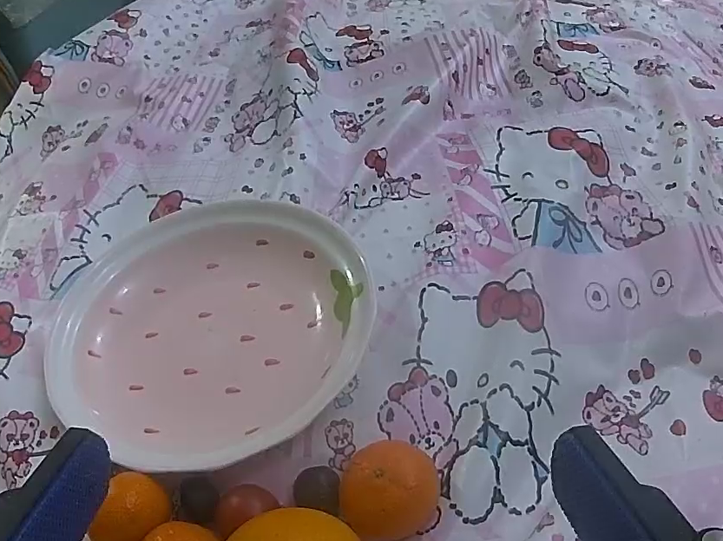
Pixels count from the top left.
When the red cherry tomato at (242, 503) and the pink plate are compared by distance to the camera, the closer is the red cherry tomato.
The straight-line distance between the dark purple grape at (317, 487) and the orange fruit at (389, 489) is 0.041 m.
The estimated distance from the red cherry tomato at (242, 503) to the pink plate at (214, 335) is 0.123 m.
